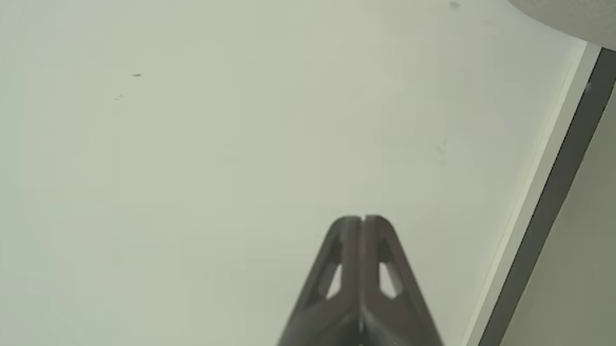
What's the distance to the surface at (150,314) from the camera position? Round it.
70 centimetres
What's the camera's distance to the surface at (335,64)? Round it.
60 centimetres
Camera-to-surface at (240,75) range? Round it.
60 centimetres
